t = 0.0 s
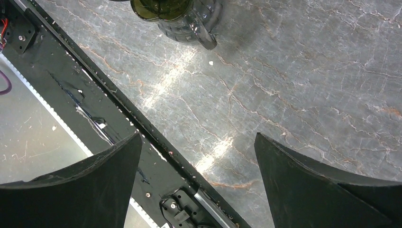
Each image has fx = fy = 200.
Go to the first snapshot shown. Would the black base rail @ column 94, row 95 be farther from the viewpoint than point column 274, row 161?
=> yes
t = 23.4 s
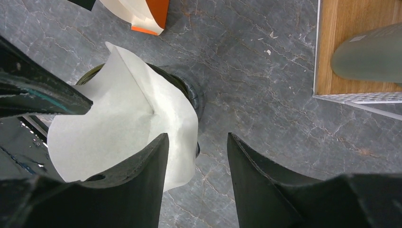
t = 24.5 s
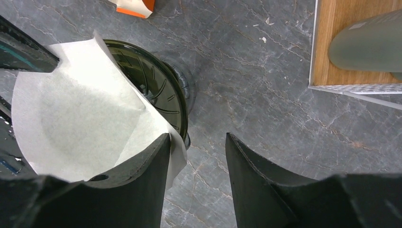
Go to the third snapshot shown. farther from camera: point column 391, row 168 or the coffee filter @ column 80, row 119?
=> Point column 391, row 168 is further away.
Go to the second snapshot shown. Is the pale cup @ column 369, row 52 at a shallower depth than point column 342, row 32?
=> yes
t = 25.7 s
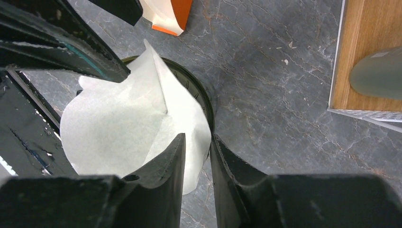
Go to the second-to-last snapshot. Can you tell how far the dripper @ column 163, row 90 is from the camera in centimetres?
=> I'd say 14.1 cm.
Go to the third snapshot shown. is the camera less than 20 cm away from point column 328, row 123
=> no
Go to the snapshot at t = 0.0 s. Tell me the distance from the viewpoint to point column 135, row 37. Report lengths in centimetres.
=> Estimated at 35.2 cm.
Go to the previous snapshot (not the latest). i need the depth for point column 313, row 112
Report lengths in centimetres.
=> About 31.8 cm.
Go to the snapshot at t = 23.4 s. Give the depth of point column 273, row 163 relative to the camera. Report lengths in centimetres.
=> Looks like 9.1 cm.
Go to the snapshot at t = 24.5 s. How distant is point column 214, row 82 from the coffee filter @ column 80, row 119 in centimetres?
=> Straight line: 20.4 cm.
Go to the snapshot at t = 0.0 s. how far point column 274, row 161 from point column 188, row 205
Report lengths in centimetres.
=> Straight line: 30.0 cm.
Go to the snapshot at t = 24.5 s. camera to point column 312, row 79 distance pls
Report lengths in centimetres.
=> Close to 29.4 cm.
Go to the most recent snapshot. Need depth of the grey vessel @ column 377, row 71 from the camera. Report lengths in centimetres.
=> I'd say 24.0 cm.
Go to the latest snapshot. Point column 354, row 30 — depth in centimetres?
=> I'd estimate 28.0 cm.
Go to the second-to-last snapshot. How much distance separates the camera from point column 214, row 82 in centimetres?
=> I'd estimate 30.6 cm.
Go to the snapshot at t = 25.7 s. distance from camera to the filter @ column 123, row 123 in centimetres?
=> 16.2 cm or so.
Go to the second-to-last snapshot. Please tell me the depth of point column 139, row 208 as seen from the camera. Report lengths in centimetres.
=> 7.3 cm from the camera.
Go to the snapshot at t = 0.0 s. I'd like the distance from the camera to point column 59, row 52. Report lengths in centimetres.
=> Looks like 39.6 cm.
